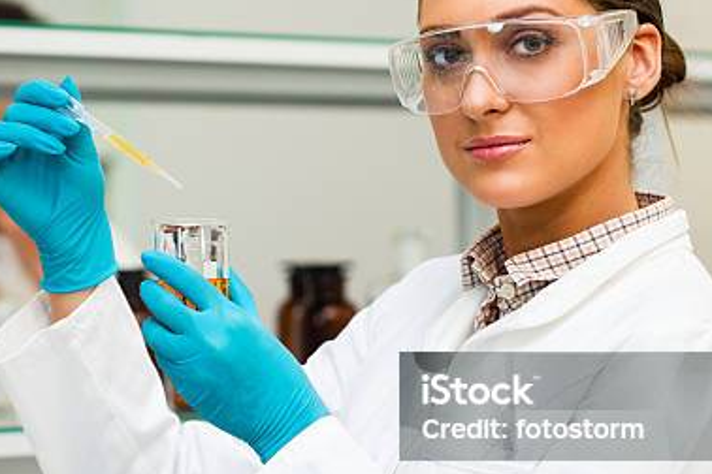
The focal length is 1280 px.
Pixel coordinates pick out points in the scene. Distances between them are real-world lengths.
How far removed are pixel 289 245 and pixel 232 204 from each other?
15 centimetres

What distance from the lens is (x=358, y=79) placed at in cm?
148

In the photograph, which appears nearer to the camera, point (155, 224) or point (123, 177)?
point (155, 224)

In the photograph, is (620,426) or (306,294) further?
(306,294)

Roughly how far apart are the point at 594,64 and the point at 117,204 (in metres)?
2.42

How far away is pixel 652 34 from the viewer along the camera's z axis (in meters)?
1.09

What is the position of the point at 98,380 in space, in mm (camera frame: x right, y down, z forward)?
(-219, 122, 1074)

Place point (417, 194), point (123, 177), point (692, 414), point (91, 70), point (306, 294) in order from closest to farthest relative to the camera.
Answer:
point (692, 414), point (91, 70), point (306, 294), point (417, 194), point (123, 177)

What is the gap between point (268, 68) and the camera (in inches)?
56.3

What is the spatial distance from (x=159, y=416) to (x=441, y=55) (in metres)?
0.40

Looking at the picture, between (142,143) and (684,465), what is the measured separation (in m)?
2.07

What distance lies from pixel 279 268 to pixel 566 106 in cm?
128

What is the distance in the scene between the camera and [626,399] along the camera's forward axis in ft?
3.09

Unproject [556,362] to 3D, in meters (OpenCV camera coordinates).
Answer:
(0.15, 0.10, 0.99)

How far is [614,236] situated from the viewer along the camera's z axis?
1058 mm

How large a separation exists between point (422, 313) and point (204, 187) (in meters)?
1.55

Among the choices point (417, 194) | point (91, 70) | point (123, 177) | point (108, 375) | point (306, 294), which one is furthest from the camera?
point (123, 177)

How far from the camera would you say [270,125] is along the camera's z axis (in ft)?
8.96

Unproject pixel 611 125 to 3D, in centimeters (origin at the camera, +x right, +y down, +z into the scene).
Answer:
(20, -9, 104)

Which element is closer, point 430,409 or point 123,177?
point 430,409

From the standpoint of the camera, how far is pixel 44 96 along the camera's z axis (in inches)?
40.0

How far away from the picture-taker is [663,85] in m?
1.18

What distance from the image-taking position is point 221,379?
3.11 feet
